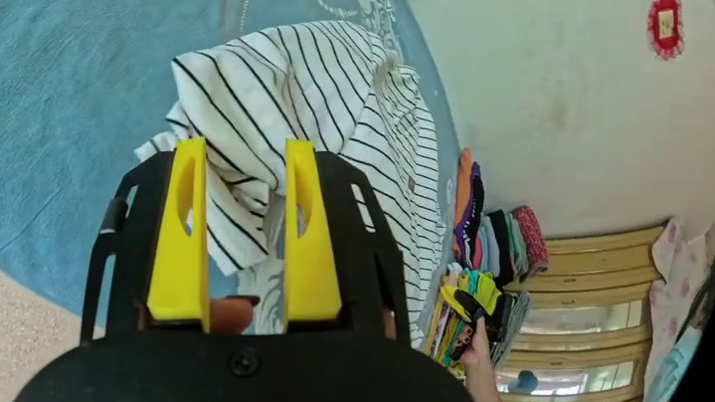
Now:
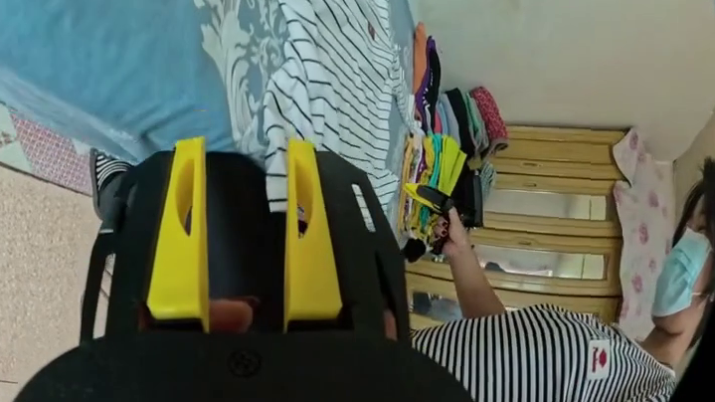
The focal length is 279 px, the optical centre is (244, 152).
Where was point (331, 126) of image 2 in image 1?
hidden
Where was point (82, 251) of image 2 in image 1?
hidden
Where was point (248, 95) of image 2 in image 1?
hidden
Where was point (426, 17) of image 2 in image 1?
[472, 142]
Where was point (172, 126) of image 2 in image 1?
hidden
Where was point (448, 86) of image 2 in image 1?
[492, 208]
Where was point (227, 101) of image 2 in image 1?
hidden
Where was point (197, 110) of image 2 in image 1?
hidden
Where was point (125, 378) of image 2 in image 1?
on the gripper
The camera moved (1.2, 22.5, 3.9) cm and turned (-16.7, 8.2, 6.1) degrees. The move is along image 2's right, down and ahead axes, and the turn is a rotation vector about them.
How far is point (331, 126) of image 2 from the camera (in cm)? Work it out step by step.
Same point in image 1: hidden, so can't triangulate
Depth ≈ 54.4 cm
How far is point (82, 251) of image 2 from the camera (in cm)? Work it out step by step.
Same point in image 1: hidden, so can't triangulate
Depth ≈ 95.1 cm
